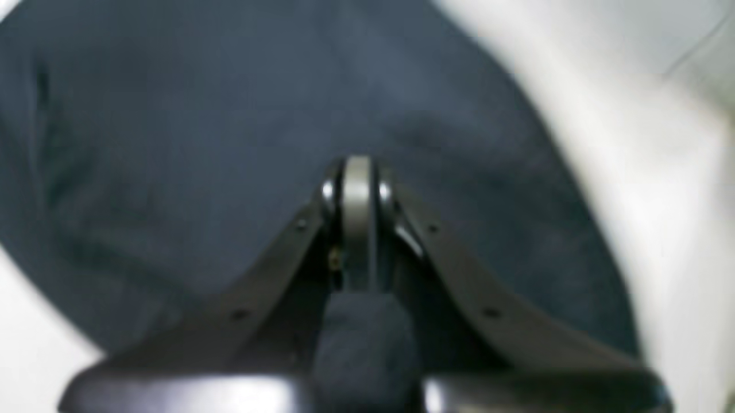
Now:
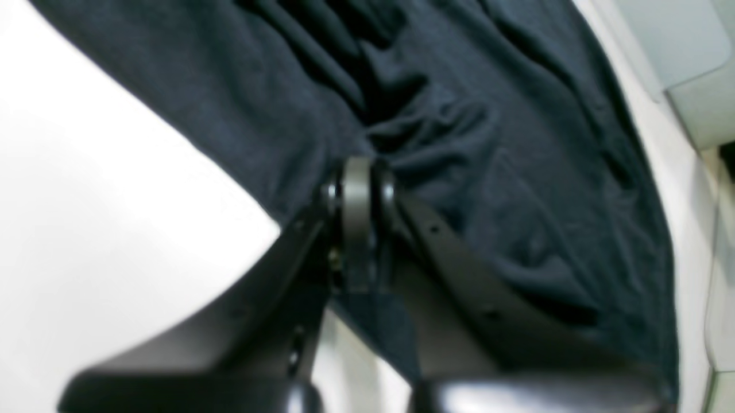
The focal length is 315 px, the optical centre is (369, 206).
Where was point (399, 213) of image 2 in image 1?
on the gripper
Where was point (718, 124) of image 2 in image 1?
out of view
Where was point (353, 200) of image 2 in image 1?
moved
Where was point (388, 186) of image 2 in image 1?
on the gripper
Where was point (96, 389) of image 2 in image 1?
on the gripper
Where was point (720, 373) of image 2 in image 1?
out of view
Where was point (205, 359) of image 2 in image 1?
on the gripper
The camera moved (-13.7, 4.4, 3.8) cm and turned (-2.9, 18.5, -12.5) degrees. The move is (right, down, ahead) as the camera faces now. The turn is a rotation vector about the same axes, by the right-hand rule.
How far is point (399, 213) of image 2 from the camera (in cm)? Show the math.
Match in image 1: it moves with the camera, so can't triangulate
Depth by eye ≈ 9.1 cm
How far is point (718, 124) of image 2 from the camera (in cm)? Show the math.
Match in image 1: out of view, so can't triangulate
Depth by eye ≈ 40.3 cm
